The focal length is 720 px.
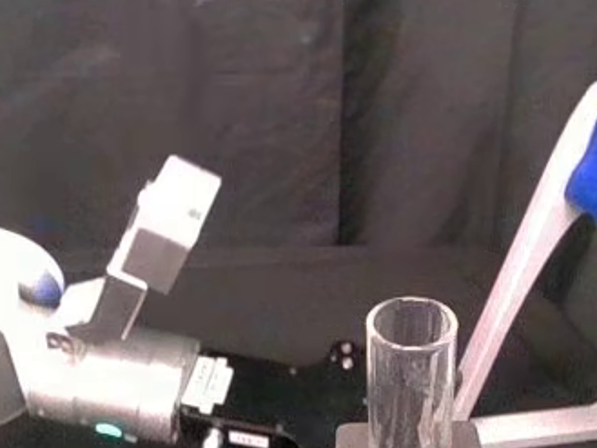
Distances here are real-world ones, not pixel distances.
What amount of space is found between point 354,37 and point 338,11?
0.03 metres

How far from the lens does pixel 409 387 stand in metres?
0.13

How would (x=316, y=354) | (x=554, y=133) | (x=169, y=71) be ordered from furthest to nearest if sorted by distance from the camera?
1. (x=554, y=133)
2. (x=169, y=71)
3. (x=316, y=354)

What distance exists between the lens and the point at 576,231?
34.57 inches

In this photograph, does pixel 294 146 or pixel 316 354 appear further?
pixel 294 146

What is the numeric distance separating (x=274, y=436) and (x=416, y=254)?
48.4cm

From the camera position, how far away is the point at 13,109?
29.67 inches

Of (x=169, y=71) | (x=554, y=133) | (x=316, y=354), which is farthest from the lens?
(x=554, y=133)

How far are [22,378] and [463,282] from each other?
0.51 meters

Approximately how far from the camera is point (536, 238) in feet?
1.51

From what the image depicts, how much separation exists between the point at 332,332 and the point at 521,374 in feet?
0.58

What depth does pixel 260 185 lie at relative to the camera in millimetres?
806

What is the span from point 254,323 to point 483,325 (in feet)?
0.83

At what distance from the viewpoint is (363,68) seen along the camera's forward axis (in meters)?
0.76

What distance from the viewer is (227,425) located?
0.38 m

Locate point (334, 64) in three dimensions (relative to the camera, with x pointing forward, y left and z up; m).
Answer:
(0.750, -0.039, 0.168)

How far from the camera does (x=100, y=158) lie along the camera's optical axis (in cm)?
78.0

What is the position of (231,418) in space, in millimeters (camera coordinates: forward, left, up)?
(375, 34, -101)

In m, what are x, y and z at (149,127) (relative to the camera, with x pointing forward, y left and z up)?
(0.769, 0.156, 0.102)

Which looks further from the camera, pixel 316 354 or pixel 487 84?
pixel 487 84

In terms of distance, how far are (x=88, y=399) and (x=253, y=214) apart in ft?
1.51

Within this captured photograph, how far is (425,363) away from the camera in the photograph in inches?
4.88
